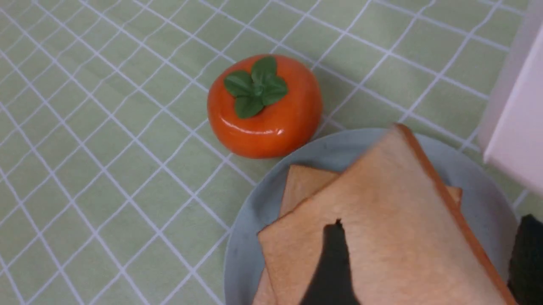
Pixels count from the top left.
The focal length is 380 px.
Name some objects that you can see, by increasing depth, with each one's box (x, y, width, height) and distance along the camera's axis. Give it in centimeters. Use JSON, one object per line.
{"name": "white plastic box", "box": [478, 0, 65, 195], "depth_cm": 19.1}
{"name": "gray plate", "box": [224, 129, 294, 176], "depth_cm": 23.6}
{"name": "orange persimmon", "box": [207, 54, 115, 104], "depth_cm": 27.1}

